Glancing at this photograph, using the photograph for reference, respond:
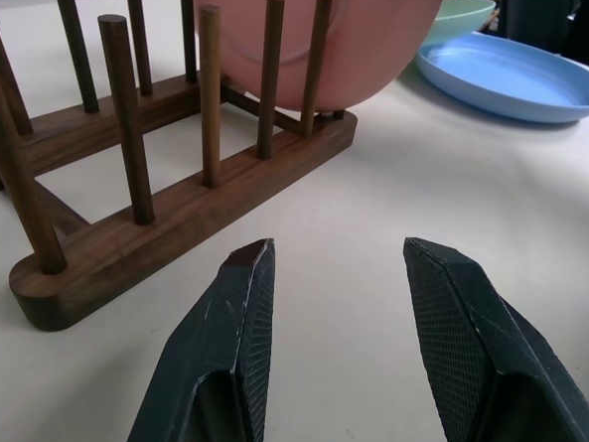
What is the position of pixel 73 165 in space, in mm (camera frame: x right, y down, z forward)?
(-123, -31, 220)

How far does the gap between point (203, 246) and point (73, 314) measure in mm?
62

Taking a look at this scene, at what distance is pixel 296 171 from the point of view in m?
0.233

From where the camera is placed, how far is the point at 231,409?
0.064m

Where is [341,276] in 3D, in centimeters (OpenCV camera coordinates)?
(2.2, 2.6, 18.6)

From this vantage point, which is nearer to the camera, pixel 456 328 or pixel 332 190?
pixel 456 328

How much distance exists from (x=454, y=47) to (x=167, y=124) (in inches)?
14.44

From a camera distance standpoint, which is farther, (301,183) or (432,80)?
(432,80)

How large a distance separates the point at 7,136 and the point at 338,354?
5.14 inches

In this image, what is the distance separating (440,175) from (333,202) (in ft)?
0.280

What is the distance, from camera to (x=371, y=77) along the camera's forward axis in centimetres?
22.4

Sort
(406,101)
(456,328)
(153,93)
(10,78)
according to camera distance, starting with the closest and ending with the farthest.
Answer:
(456,328), (10,78), (153,93), (406,101)

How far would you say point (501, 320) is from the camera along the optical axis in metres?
0.066

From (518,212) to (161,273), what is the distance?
212 millimetres

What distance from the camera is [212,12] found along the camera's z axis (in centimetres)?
14.2

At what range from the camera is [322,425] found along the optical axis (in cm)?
13.1

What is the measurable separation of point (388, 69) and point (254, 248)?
0.165 m

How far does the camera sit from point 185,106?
27.1 centimetres

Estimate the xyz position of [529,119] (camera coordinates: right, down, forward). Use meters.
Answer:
(0.205, -0.089, 0.333)

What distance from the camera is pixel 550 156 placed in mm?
304

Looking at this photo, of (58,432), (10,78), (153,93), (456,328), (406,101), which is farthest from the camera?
(406,101)

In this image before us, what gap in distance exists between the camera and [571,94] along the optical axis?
40.3 centimetres
